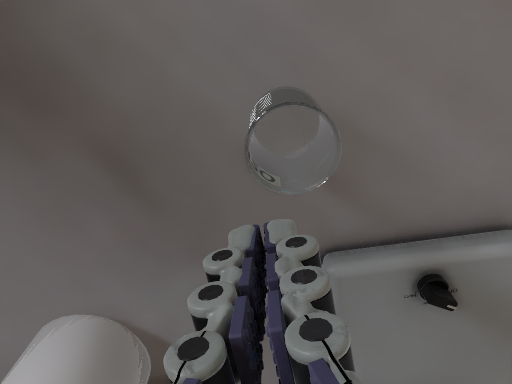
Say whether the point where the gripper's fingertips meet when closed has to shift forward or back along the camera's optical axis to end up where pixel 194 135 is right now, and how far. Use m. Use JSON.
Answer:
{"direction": "forward", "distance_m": 0.132}

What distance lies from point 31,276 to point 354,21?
335mm

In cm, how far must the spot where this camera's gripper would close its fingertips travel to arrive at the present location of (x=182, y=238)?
18.1

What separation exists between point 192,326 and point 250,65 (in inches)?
9.48

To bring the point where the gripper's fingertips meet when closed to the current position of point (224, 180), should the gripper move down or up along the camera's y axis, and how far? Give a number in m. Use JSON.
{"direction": "up", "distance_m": 0.038}

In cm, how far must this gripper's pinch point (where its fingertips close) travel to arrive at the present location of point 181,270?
19.8

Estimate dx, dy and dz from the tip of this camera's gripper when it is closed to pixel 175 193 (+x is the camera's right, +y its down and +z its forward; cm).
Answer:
(-6.8, -2.7, 15.2)

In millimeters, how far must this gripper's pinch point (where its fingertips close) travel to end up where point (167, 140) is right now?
166

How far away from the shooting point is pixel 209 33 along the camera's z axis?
0.251 metres

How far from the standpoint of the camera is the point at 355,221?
1.005 ft

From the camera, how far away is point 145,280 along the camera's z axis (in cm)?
33.3

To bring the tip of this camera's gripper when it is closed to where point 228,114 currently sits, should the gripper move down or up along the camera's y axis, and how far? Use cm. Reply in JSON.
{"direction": "up", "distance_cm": 8.5}

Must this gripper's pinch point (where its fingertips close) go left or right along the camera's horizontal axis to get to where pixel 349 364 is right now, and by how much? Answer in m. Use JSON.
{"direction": "right", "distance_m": 0.017}

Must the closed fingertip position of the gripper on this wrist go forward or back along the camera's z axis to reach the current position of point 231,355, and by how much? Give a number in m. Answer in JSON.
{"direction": "back", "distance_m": 0.044}

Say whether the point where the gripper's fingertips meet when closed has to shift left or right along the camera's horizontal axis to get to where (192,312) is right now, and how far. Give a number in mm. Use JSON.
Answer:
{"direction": "left", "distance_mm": 22}

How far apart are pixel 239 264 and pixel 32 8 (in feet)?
0.766

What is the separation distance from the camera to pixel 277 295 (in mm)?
105

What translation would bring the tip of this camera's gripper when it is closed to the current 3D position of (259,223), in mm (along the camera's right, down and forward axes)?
(-1, -3, 161)

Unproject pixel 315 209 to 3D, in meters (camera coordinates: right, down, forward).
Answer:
(0.048, 0.014, 0.302)

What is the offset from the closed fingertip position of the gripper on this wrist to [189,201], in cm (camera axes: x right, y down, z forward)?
(-5.7, -2.1, 15.4)
